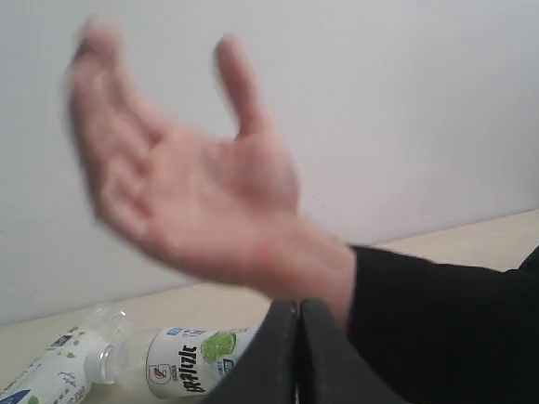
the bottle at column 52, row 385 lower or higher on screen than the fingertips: lower
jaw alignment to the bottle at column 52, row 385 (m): left by 0.21, down by 0.21
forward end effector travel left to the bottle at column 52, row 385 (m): 0.22
